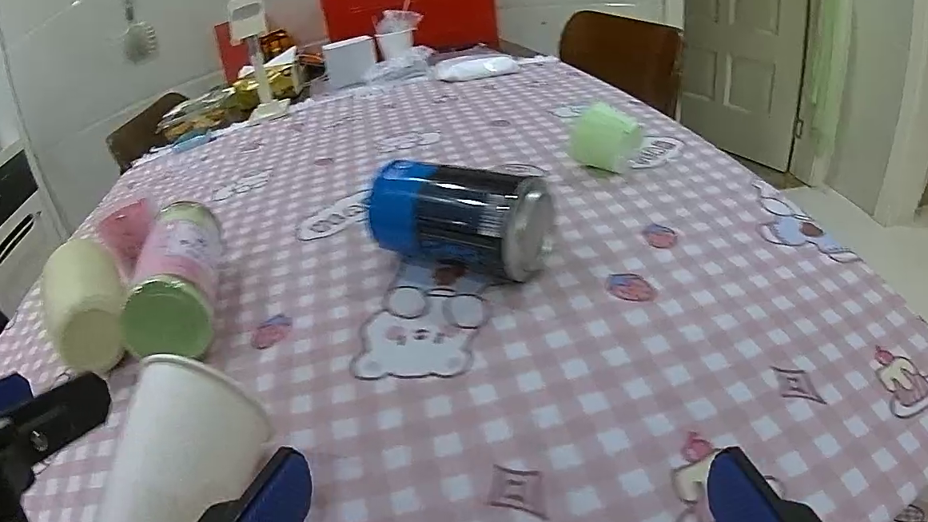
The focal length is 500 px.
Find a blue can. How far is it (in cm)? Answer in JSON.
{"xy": [485, 220], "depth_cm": 27.8}
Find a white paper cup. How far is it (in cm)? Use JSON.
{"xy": [192, 440], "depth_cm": 16.0}
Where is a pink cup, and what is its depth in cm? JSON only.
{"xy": [125, 227], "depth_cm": 32.8}
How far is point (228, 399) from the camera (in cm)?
17.5
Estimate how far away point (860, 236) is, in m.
1.641
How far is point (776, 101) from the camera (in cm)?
191.0
